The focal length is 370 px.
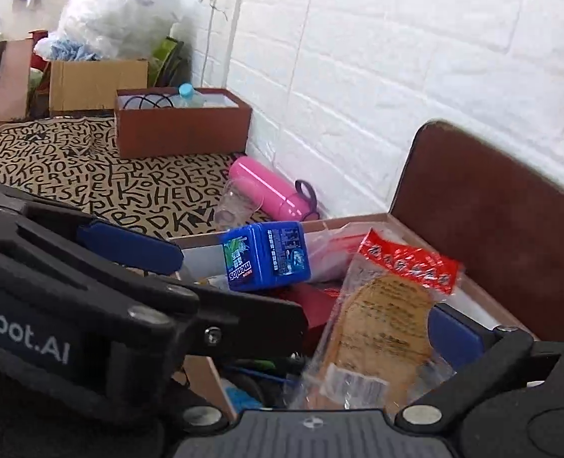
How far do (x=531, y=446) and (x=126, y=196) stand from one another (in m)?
0.623

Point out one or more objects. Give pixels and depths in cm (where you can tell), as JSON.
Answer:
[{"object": "red-topped snack packet", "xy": [383, 318], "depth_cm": 26.5}, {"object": "clear plastic cup", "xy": [235, 205]}, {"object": "brown box", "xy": [182, 123], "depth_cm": 70.9}, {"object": "pink bottle", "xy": [270, 188], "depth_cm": 60.4}, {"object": "open cardboard box", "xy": [478, 293], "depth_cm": 32.0}]

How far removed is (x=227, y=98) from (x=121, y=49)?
50.2 cm

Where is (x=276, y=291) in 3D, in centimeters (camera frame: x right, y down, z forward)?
(-0.5, 5.2, 31.3)

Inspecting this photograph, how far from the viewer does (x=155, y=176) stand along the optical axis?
65.6cm

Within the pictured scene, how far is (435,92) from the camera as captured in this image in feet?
1.215

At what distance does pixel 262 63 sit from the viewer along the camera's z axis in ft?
2.334

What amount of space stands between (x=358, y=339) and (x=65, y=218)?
19.1 cm

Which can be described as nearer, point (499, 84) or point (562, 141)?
point (562, 141)

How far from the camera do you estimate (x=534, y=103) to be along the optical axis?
0.887 ft

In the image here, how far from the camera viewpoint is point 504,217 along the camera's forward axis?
0.300 metres

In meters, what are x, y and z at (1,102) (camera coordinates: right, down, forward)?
(-0.833, -0.363, 0.832)

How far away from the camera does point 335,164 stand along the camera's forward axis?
54.3cm

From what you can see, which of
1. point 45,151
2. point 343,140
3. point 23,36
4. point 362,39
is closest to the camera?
point 362,39

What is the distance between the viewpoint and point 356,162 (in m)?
0.502

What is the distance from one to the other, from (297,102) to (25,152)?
575mm

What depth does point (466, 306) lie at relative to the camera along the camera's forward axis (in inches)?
12.74

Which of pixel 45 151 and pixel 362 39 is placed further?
pixel 45 151
